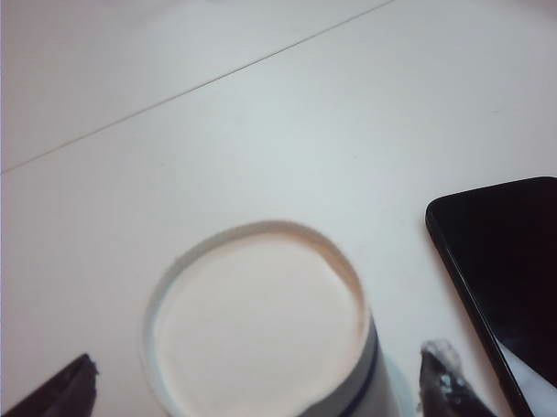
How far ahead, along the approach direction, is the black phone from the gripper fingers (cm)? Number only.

8.4

